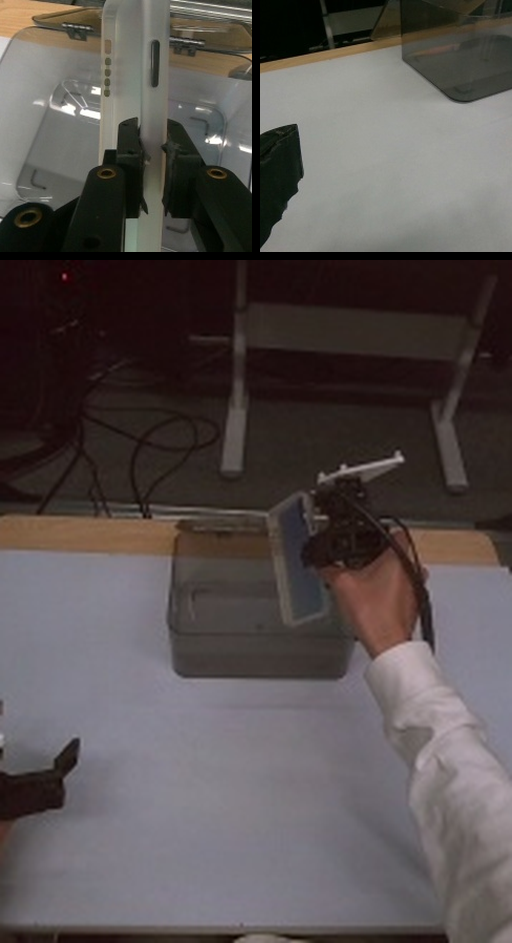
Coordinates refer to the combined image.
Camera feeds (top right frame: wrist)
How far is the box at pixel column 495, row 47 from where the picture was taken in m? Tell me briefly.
Looks like 0.236 m.
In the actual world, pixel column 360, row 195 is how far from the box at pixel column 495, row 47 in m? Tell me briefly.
~0.201 m
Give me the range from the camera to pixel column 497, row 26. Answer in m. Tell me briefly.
The camera is 0.220 m from pixel column 497, row 26.
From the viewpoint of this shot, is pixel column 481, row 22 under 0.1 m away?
no
